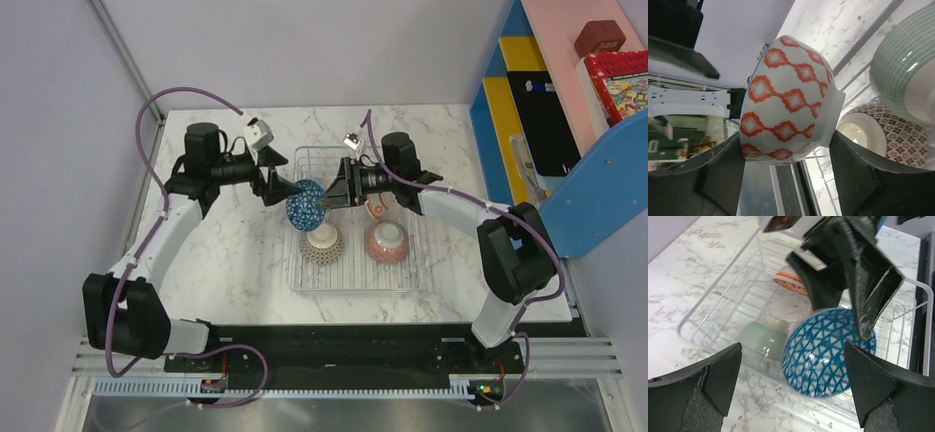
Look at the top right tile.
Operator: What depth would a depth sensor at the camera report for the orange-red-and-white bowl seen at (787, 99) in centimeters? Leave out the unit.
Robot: 10.9
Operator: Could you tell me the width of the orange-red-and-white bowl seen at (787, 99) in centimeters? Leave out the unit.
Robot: 6.8
